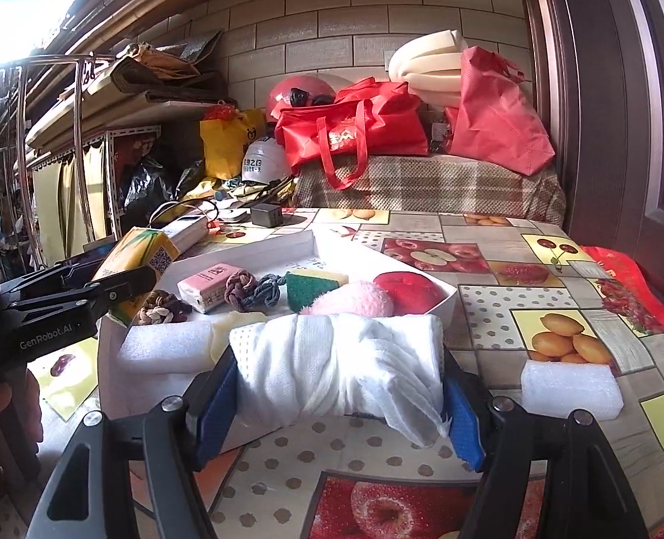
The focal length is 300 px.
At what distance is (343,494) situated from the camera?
0.13 m

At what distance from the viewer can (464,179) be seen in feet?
2.18

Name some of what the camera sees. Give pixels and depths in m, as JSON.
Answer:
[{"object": "pink pompom", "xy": [355, 300], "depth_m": 0.225}, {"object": "pink tissue pack", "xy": [209, 283], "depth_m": 0.306}, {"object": "rolled white cloth", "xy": [335, 364], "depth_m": 0.098}, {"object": "green sponge", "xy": [308, 288], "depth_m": 0.284}, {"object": "white foam block", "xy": [165, 349], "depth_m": 0.219}]

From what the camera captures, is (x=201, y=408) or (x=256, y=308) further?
(x=256, y=308)

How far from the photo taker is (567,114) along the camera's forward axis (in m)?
0.54

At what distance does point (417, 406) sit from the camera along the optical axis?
0.09 meters

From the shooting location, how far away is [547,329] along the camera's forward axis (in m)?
0.25

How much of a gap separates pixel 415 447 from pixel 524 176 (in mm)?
672

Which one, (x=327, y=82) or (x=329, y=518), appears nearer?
(x=329, y=518)

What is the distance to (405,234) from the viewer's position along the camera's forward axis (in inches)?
21.02

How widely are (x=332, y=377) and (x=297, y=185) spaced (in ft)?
2.56

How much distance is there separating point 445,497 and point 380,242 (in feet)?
1.33

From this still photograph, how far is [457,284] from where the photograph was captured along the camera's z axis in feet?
1.15

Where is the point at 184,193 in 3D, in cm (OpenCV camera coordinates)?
(-52.7, -27.0, 95.9)

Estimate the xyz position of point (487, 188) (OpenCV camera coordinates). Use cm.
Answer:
(37.5, -19.5, 63.9)

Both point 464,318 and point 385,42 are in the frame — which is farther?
point 385,42

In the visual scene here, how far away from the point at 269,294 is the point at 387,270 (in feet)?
0.42

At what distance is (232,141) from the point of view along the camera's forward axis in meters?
0.91
